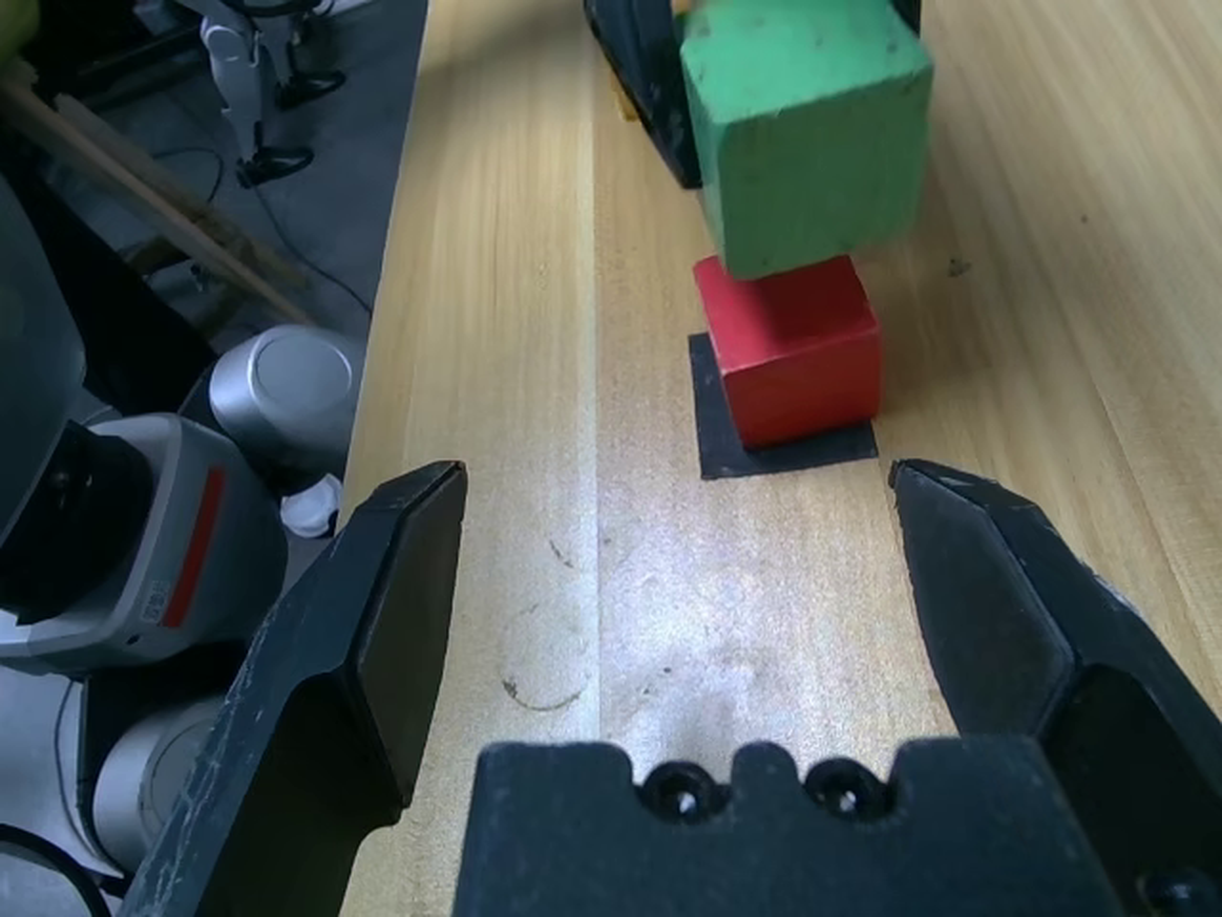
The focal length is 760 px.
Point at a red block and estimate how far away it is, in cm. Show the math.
Pixel: (787, 348)
Edge pixels: (714, 357), (876, 318)
Size in pixels = sqrt((876 - 714)^2 + (357 - 318)^2) = 167 px
Real size: about 4.0 cm
Depth = focal length * real size / size in pixels = 760 * 4.0 / 167 = 18.2 cm
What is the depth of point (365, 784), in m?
0.088
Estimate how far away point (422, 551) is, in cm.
10.3
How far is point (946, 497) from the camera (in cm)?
10.5
